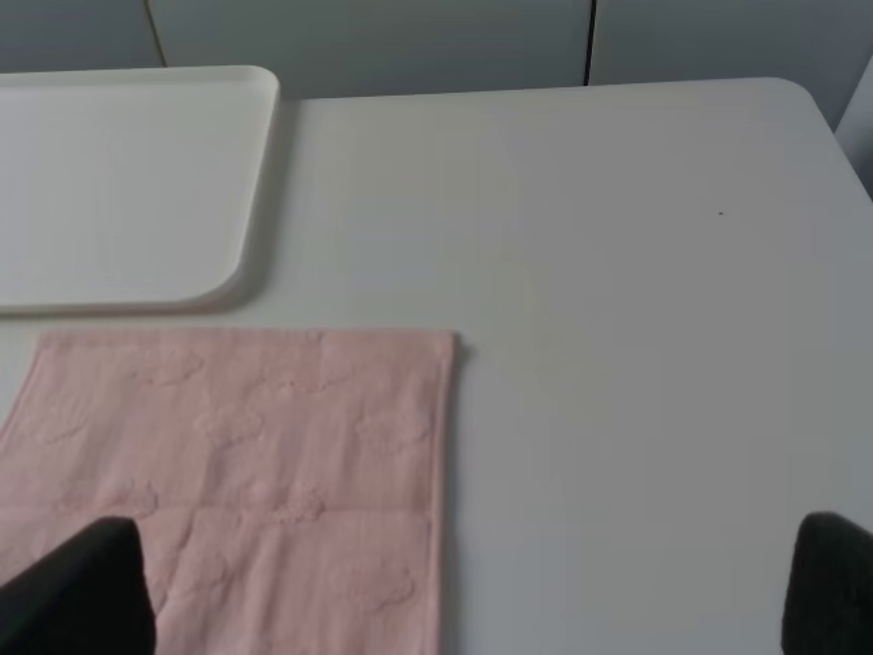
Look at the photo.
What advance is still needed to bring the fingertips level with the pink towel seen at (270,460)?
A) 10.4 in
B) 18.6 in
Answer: A)
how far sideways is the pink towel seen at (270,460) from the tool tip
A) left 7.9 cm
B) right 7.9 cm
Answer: A)
